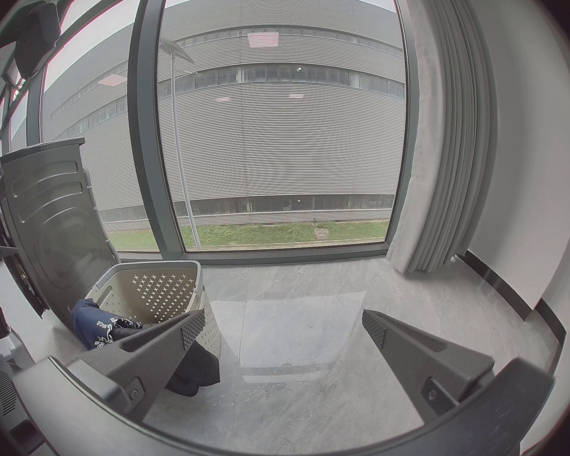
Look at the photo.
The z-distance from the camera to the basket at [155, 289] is 50.8cm.
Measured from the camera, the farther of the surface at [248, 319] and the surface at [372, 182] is the surface at [372, 182].
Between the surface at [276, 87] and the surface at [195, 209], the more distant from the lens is the surface at [195, 209].
